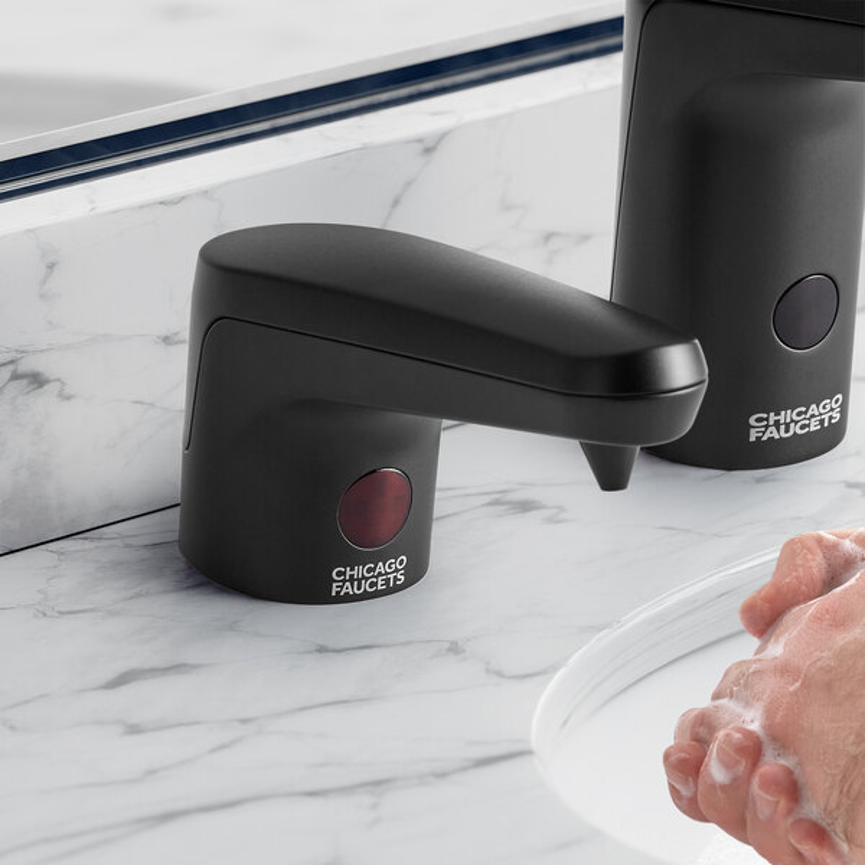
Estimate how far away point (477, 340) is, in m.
1.02
